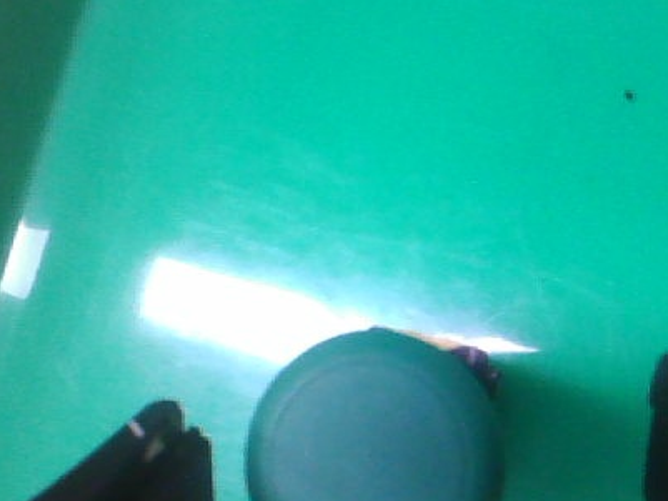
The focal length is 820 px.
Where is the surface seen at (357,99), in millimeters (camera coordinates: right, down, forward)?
(6, -39, 209)

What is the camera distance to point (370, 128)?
0.21 m

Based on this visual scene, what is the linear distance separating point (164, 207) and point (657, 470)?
0.14 m

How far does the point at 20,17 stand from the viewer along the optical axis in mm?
213

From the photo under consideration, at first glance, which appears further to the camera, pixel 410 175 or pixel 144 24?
pixel 144 24

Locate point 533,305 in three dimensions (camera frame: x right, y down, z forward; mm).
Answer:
(48, 13, 192)

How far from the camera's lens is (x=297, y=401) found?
0.407ft

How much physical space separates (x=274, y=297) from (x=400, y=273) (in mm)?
32

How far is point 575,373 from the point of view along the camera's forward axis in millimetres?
188

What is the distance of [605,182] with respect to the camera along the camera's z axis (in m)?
0.19

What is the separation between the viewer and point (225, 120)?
215mm

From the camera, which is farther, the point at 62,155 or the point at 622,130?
the point at 62,155

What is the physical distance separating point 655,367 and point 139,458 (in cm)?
12.8

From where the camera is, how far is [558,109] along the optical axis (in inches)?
7.81

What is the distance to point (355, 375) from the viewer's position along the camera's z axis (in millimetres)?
122

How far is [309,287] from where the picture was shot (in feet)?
0.67

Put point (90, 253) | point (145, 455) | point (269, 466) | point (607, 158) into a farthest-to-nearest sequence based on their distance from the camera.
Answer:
point (90, 253)
point (607, 158)
point (269, 466)
point (145, 455)

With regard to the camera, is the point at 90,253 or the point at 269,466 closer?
the point at 269,466

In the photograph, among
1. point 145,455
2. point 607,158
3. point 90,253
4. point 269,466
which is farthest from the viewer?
point 90,253

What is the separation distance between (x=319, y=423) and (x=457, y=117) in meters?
0.10

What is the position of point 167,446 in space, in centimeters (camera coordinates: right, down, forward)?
(-2.0, 2.4, 10.3)

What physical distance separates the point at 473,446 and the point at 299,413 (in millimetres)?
26
